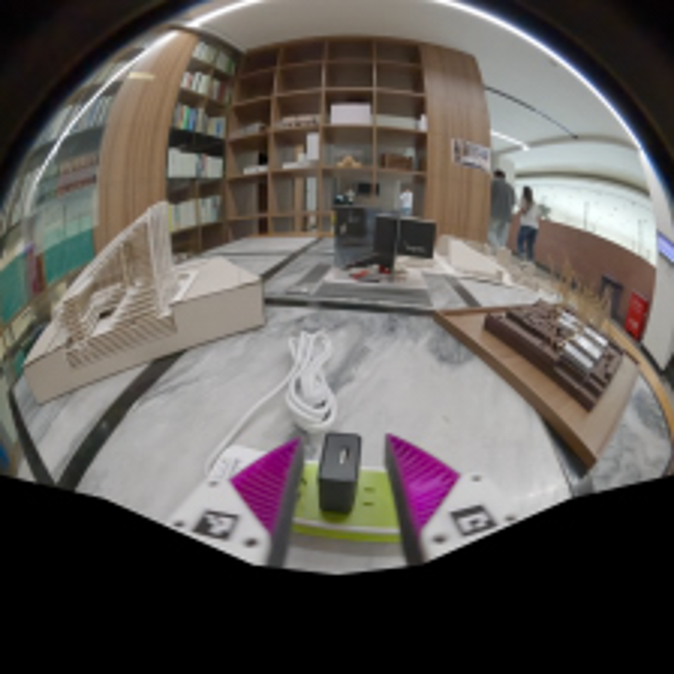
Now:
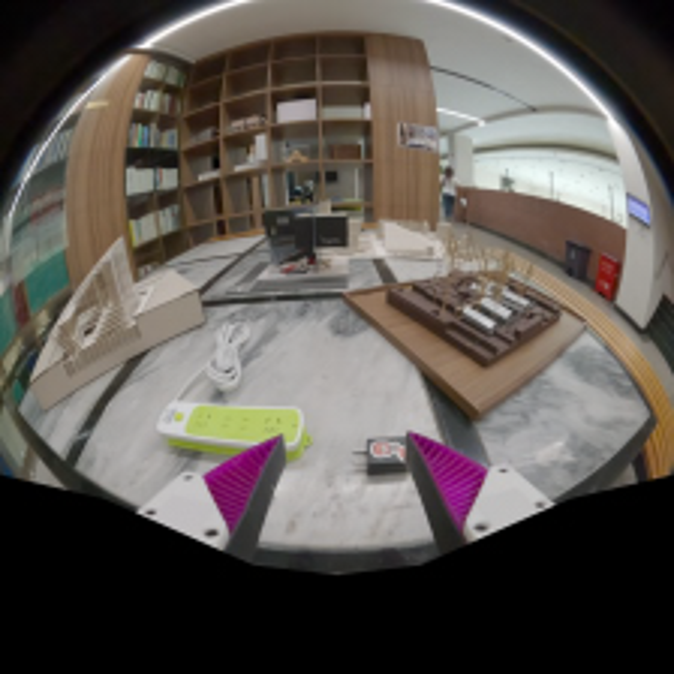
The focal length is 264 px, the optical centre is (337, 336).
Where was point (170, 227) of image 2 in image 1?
[209, 217]
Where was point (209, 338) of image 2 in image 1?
[272, 347]
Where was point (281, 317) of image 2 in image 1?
[366, 331]
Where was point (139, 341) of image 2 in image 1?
[174, 338]
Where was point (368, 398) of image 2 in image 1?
[501, 449]
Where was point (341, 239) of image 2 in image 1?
[427, 248]
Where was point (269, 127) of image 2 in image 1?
[321, 128]
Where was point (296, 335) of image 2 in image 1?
[393, 357]
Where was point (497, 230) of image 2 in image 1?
[535, 259]
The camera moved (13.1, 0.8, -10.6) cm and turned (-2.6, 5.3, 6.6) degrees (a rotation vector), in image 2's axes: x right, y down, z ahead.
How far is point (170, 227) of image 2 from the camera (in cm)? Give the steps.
Match in image 1: (209, 217)
Lens distortion: too large to triangulate
Depth by eye ~ 222.4 cm
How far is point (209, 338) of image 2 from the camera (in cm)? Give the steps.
Match in image 1: (272, 347)
Lens distortion: too large to triangulate
Depth by eye ~ 51.7 cm
